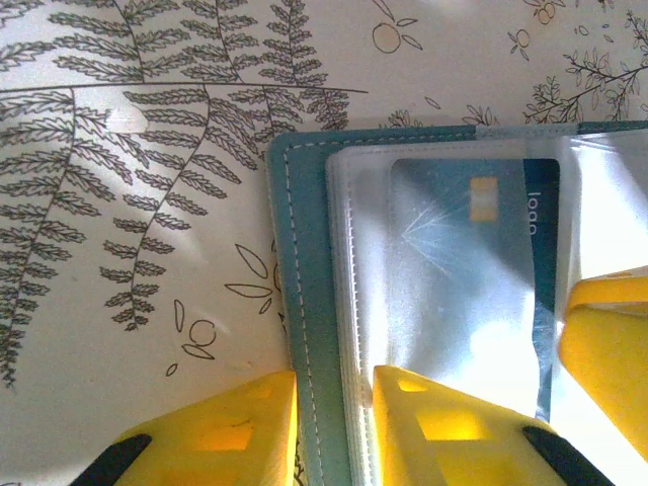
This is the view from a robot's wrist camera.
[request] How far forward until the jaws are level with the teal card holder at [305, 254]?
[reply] That'd be 0.5 in.
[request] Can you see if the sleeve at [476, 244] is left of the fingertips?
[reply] no
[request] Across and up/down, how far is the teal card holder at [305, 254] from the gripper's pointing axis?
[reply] You'd move 0.3 in to the left and 1.1 in up.
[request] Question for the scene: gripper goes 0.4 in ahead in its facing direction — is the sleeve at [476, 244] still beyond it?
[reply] yes
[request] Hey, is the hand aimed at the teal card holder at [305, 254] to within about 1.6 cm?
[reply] no
